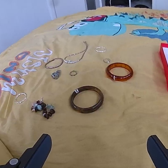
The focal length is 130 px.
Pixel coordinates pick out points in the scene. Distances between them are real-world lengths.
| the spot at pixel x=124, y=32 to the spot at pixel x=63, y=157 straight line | 572 millimetres |
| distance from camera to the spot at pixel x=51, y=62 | 470 millimetres |
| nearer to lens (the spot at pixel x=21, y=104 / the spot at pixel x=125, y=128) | the spot at pixel x=125, y=128 |
